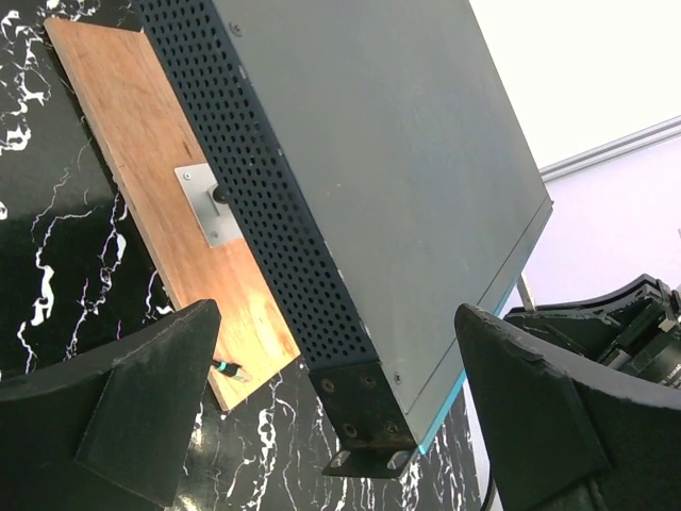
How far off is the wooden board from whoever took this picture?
0.451 m.
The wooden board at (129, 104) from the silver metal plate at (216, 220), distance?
0.156 m.
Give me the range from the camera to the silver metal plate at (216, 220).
0.498 m.
